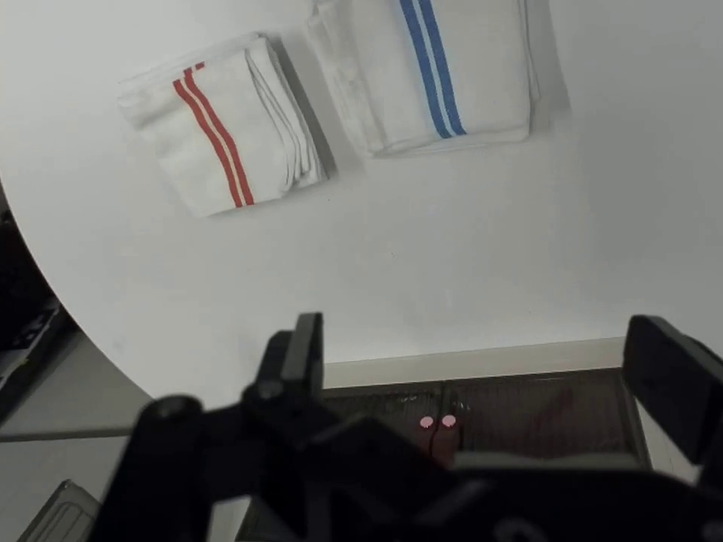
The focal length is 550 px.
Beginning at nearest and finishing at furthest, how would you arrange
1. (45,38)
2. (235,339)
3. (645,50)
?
(645,50) → (45,38) → (235,339)

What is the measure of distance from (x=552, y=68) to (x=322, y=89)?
0.698 feet

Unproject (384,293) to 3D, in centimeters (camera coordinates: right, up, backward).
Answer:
(2.8, -2.7, -66.9)

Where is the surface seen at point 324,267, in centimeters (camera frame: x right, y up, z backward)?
(-4.4, 0.4, -66.6)

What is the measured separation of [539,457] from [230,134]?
44.0 centimetres

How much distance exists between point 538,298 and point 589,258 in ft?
0.243

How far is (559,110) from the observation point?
0.502m

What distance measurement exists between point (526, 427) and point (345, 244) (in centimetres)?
27.9

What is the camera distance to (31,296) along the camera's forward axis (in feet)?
6.704

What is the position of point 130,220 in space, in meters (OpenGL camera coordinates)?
(-0.287, 0.063, -0.691)

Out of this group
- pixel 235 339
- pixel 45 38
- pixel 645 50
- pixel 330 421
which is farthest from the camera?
pixel 235 339

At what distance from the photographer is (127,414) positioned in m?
1.499

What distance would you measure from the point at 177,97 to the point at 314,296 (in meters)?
0.282

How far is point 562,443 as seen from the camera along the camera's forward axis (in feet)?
1.765

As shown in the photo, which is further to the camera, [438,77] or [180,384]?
[180,384]

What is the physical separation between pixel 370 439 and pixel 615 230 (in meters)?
0.537

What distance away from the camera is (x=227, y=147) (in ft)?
1.866

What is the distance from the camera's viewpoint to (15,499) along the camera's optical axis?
1.354m

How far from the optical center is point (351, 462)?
8.8 cm

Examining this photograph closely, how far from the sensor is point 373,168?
576mm

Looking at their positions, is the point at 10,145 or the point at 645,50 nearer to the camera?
the point at 645,50

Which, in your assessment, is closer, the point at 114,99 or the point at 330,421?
the point at 330,421

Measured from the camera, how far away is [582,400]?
57.8cm
